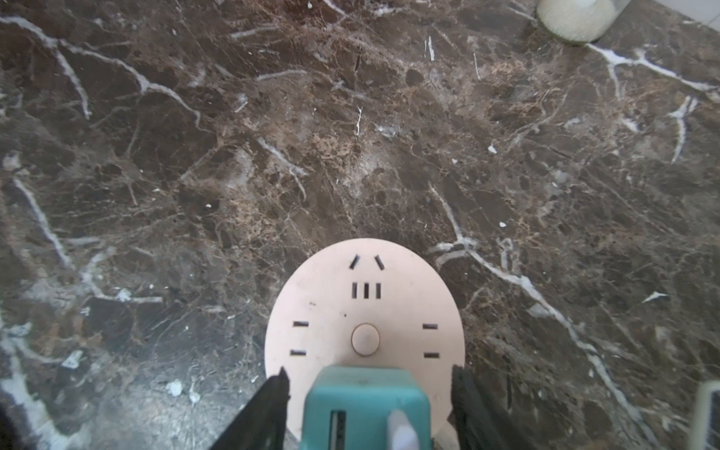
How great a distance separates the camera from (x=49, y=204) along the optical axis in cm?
20.1

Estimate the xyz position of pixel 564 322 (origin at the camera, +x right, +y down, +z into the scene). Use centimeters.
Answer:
(12.7, 5.6, 16.8)

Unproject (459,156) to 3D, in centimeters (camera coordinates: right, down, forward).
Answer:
(7.5, -4.8, 20.8)

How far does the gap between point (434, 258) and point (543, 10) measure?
0.240 m

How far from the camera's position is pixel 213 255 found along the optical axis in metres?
0.187

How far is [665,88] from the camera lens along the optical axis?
0.746 feet

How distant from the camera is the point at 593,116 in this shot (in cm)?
21.9

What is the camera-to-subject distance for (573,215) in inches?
7.53

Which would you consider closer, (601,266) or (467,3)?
(601,266)

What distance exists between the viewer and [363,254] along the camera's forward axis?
15.4 cm

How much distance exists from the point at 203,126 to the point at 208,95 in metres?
0.028

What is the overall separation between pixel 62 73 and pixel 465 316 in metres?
0.359

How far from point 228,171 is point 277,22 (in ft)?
0.475

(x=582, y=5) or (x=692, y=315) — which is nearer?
(x=692, y=315)

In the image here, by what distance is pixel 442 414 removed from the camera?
0.129 meters

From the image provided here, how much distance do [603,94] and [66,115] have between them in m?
0.430

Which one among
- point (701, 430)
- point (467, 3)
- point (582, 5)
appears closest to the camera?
point (701, 430)

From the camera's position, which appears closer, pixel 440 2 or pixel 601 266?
pixel 601 266

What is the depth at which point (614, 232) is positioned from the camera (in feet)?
0.613

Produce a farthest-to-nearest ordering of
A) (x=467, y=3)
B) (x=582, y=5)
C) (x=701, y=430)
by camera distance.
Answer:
(x=467, y=3)
(x=582, y=5)
(x=701, y=430)

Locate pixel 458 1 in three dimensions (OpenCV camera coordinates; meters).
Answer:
(0.094, -0.198, 0.264)

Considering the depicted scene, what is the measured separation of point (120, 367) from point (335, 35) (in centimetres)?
27.5

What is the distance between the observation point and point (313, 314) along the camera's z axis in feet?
0.475
